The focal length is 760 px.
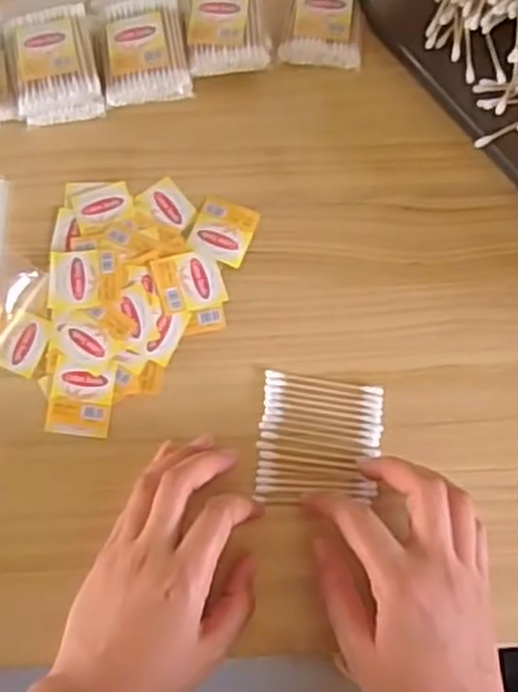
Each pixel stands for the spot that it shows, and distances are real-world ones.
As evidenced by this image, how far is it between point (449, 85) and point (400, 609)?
0.345 m

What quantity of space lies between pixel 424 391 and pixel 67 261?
241mm

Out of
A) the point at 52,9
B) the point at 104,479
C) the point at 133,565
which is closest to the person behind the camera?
the point at 133,565

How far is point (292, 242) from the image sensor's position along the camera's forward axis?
504mm

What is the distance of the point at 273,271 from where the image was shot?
49.9 cm

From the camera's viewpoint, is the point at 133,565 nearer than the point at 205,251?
Yes

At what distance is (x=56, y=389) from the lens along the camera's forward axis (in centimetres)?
47.1

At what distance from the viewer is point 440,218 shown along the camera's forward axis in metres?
0.507

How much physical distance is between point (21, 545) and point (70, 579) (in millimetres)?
36

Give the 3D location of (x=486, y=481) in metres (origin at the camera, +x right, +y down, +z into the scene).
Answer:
(0.133, 0.079, 0.474)

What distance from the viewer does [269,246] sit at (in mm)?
503

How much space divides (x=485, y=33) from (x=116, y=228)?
285 mm

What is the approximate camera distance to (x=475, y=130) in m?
0.526

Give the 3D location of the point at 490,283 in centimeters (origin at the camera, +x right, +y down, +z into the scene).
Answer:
(14.4, -4.0, 49.6)

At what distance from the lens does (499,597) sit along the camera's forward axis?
45.4 centimetres

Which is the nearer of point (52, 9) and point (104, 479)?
point (104, 479)

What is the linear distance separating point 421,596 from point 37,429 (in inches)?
9.44

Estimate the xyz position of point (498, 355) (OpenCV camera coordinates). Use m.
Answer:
(0.145, 0.005, 0.487)

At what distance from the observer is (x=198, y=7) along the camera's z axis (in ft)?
1.686

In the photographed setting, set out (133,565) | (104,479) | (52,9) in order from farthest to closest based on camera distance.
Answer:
(52,9), (104,479), (133,565)

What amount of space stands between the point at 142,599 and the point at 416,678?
13.9 cm

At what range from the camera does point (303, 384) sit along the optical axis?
48.2 centimetres
